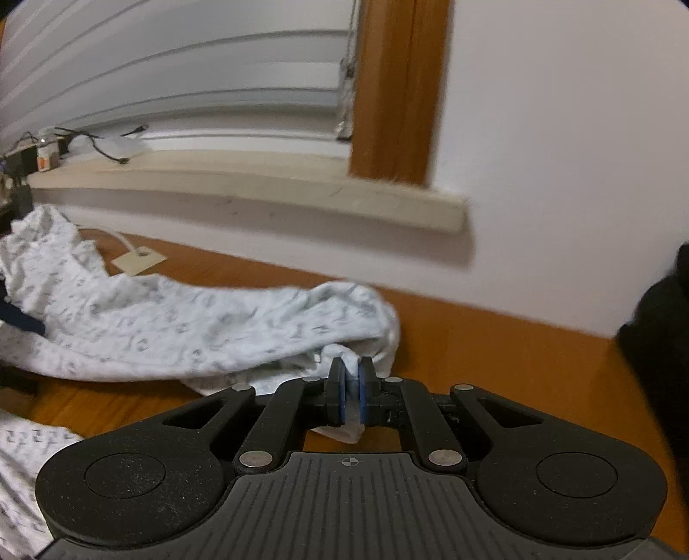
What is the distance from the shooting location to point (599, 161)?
216 millimetres

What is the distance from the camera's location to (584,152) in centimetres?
21.8

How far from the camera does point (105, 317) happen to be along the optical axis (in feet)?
0.715

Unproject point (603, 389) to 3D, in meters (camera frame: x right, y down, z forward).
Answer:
(0.224, 0.091, 0.211)

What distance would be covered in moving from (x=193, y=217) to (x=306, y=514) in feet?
1.297

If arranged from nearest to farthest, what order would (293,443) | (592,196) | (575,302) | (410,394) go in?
(293,443)
(410,394)
(592,196)
(575,302)

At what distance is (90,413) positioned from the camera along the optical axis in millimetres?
154

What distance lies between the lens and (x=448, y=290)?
31.7 centimetres

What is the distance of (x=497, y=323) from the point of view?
0.291 m

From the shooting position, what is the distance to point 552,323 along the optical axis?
0.300 metres

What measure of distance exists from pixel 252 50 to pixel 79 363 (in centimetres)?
41.0

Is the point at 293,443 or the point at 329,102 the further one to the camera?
the point at 329,102

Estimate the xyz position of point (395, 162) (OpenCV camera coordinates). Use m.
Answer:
(0.038, -0.107, 0.262)

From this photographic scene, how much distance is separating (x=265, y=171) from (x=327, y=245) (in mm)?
102

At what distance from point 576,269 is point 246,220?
36.0cm

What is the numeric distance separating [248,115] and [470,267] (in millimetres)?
349

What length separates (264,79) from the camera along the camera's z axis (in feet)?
1.134

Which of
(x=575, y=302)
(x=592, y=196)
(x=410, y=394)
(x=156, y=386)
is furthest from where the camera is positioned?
(x=575, y=302)

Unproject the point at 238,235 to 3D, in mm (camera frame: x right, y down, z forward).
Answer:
(-131, -60, 357)

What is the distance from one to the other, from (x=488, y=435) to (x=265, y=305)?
209mm

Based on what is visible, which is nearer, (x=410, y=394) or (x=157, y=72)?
(x=410, y=394)

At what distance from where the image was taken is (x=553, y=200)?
0.249 m

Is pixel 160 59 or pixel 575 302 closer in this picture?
pixel 575 302
